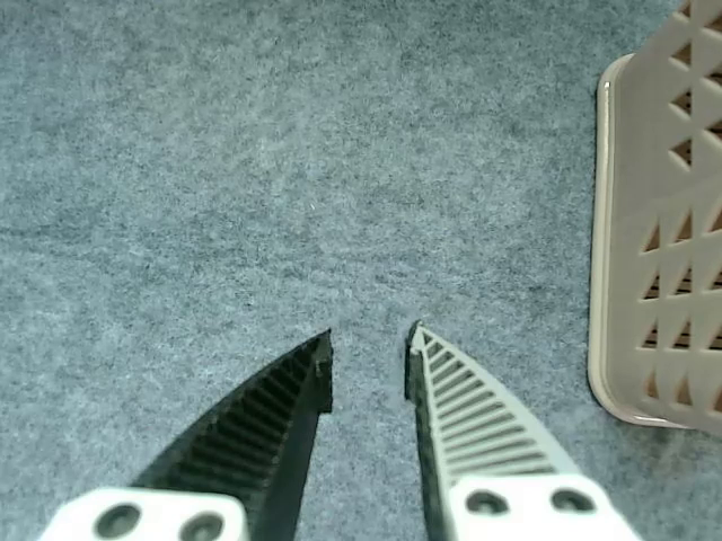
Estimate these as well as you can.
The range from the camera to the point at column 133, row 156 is 19.6 cm.
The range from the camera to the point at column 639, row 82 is 17.9 cm.
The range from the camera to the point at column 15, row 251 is 19.0 cm.
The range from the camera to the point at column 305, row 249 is 19.3 cm.
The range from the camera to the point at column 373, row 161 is 19.8 cm.
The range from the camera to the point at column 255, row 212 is 19.4 cm.
